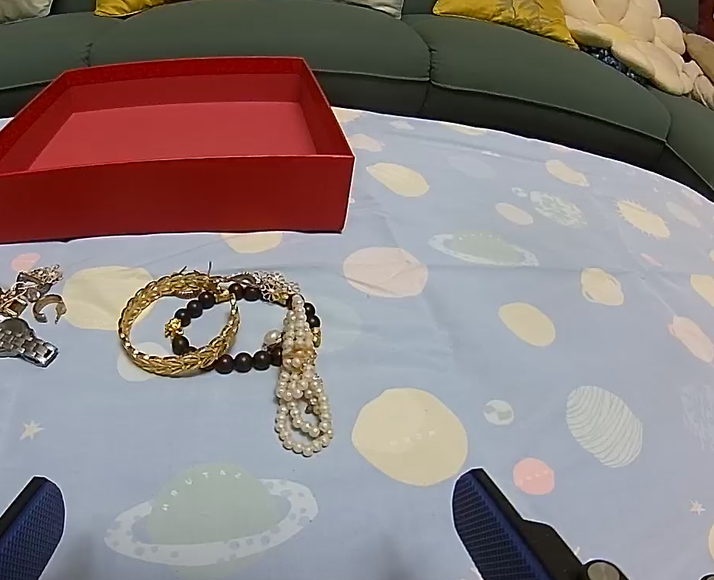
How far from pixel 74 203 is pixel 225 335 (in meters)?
0.13

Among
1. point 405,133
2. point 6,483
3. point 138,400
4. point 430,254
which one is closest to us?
point 6,483

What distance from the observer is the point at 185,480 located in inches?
6.12

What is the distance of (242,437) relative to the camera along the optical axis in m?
0.17

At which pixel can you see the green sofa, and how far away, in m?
(488, 42), 0.967 m

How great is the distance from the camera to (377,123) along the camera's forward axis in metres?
0.43

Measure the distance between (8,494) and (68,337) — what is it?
8.5 centimetres

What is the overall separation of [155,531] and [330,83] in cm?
90.7

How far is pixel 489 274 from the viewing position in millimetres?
281

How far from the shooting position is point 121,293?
22.2cm

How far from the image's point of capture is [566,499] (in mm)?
174

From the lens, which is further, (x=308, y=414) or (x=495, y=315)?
(x=495, y=315)

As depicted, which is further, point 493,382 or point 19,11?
point 19,11

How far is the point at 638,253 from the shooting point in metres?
0.34

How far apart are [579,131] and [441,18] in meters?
0.45

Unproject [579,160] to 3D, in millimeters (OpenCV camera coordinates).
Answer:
(248, -142, 472)

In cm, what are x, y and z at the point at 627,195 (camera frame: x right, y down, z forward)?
(28.5, -10.1, 43.5)

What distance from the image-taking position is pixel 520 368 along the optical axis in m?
0.23
